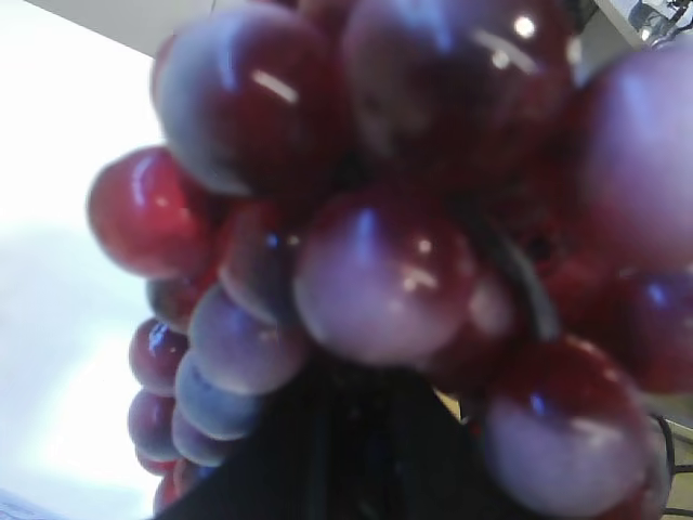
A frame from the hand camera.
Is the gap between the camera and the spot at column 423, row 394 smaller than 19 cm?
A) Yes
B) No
A
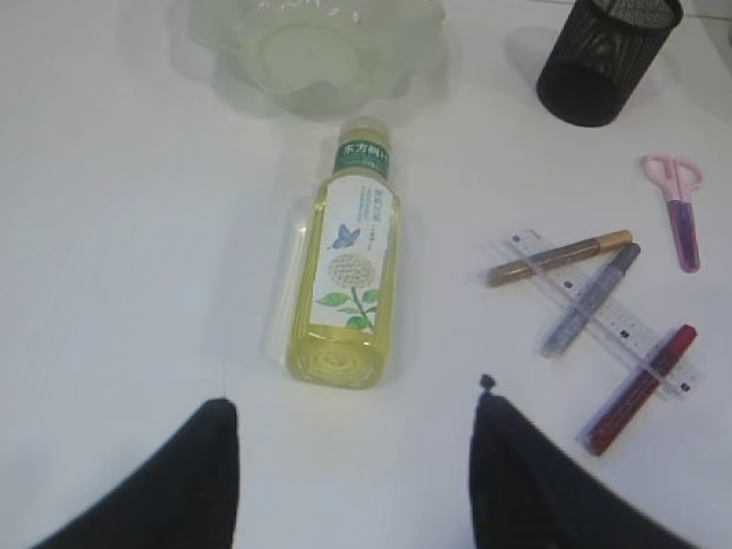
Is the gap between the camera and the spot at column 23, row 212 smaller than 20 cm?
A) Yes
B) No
B
